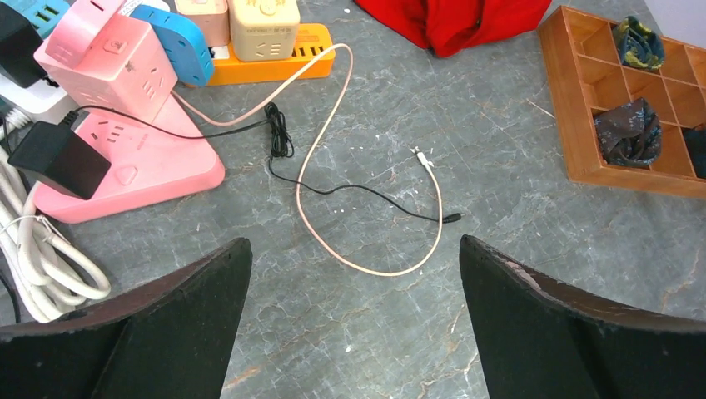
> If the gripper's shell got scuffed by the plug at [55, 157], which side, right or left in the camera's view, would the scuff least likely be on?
right
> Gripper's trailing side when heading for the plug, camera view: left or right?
right
